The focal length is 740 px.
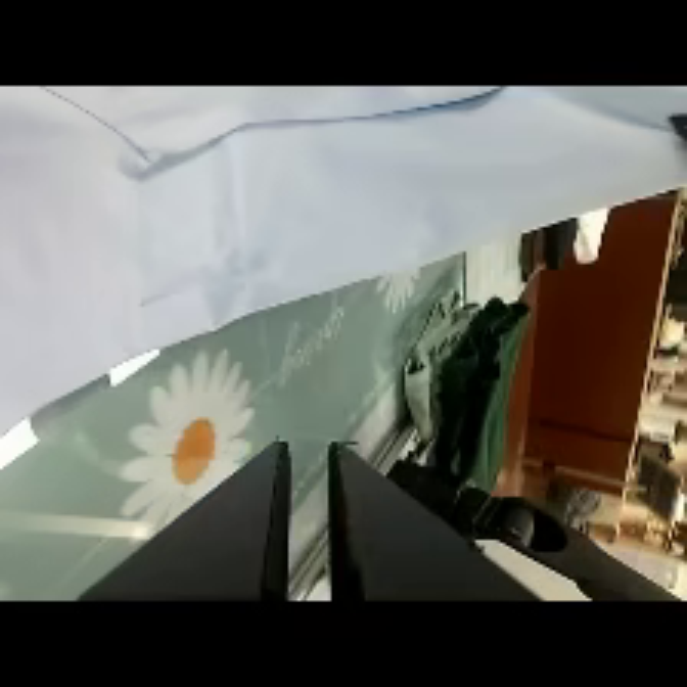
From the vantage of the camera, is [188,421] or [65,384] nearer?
[65,384]

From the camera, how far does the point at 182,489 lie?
41.3 cm

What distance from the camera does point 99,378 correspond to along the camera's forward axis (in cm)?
33.6

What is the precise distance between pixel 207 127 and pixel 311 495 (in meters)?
0.307

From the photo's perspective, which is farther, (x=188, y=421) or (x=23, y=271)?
(x=188, y=421)

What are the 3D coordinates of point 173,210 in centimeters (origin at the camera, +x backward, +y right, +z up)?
(-35.5, -7.0, 7.0)

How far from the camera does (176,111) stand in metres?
0.343

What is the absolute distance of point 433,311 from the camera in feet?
2.458

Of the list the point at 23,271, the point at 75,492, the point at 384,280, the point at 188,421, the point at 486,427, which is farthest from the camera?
the point at 486,427

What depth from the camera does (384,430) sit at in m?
0.692

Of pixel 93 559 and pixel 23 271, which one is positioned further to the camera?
pixel 93 559

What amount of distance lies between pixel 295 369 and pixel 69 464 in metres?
0.208

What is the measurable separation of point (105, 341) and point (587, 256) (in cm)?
109.6

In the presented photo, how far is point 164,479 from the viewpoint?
396mm

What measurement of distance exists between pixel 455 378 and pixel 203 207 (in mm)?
392

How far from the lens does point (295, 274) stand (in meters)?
0.427

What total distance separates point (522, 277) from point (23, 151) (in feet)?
3.051

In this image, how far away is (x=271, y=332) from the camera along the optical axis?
0.470 metres

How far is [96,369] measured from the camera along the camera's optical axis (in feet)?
1.084

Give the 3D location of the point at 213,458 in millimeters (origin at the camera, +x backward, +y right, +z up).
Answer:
(-437, -63, -61)

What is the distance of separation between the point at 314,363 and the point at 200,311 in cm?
15.8

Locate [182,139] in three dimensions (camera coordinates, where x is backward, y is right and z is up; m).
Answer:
(-0.350, -0.065, 0.103)

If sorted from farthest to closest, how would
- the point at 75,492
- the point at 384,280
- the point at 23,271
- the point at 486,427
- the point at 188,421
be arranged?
the point at 486,427 > the point at 384,280 > the point at 188,421 > the point at 75,492 > the point at 23,271
